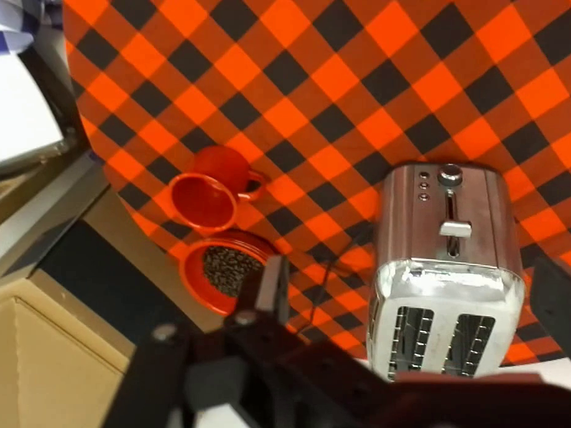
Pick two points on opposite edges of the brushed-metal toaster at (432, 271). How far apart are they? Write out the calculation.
Physical size ≈ 14.3 cm
Opposite edges: (376, 267), (523, 280)
Size in the image = √((523 − 376)² + (280 − 267)²) = 148 px
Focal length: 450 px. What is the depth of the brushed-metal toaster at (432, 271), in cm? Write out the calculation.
Depth = focal length × physical size ÷ size in the image = 450 × 14.3 ÷ 148 = 43.5 cm
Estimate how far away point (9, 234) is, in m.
1.140
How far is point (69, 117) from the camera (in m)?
0.968
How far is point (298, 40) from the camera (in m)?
0.492
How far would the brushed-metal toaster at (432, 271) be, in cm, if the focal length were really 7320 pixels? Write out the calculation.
Depth = focal length × physical size ÷ size in the image = 7320 × 14.3 ÷ 148 = 707.3 cm
